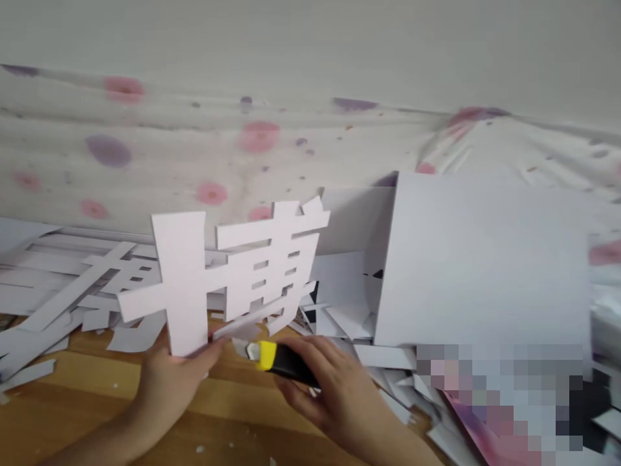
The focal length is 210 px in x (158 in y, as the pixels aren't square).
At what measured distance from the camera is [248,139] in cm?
38.4

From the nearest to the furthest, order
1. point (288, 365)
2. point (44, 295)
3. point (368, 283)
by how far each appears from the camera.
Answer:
point (288, 365), point (44, 295), point (368, 283)

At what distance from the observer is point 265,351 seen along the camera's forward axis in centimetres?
20.2

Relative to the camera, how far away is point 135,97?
0.955ft

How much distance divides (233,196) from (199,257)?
338 millimetres

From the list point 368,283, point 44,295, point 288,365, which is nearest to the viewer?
point 288,365

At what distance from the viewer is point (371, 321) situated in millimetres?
462

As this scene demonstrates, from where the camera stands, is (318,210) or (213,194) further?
(213,194)

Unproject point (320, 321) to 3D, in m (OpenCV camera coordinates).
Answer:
(0.016, 0.230, 0.432)

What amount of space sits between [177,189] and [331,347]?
46.7 cm

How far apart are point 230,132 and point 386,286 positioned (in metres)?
0.486

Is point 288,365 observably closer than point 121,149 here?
Yes

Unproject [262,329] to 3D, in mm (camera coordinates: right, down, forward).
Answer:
(-69, 191, 302)

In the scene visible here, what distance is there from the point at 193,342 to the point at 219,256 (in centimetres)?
12.8

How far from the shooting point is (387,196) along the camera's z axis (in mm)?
516

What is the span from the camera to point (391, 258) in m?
0.459

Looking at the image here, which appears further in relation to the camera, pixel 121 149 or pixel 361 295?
pixel 361 295

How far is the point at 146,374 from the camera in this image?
0.159 metres

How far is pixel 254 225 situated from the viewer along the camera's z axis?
0.202 meters

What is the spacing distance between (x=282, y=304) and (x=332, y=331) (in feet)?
0.526

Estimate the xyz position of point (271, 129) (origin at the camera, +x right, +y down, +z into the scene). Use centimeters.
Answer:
(-7.1, -25.9, 38.4)

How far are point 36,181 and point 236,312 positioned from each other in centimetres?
64.7

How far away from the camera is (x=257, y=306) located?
0.264m
